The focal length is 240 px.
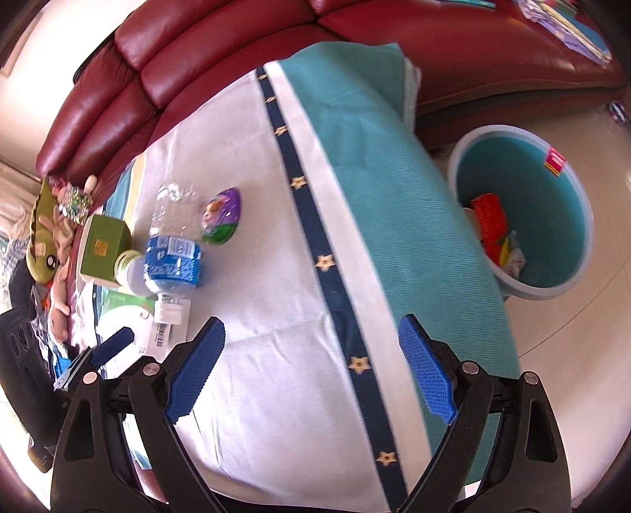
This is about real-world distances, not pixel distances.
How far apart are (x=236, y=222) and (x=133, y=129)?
950mm

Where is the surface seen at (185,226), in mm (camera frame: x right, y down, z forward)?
(-135, -30, 233)

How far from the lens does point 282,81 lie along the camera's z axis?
0.313 metres

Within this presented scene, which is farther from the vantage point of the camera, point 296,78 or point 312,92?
point 296,78

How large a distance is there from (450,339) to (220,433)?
243mm

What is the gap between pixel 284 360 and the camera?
0.195 m

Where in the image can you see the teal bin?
(567,221)

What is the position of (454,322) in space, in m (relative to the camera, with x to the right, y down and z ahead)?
(0.107, 0.051, 0.154)

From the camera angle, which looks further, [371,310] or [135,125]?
[135,125]

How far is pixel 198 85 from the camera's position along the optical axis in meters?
0.601

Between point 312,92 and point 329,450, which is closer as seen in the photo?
point 329,450

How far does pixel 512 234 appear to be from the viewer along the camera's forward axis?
1.197ft

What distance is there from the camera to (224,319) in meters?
0.228

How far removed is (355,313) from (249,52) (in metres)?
0.820

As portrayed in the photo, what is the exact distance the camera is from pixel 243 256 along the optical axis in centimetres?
23.9

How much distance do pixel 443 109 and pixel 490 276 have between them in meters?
0.453

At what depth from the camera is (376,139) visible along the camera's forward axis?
21.9cm

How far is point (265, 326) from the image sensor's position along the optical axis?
0.210 m
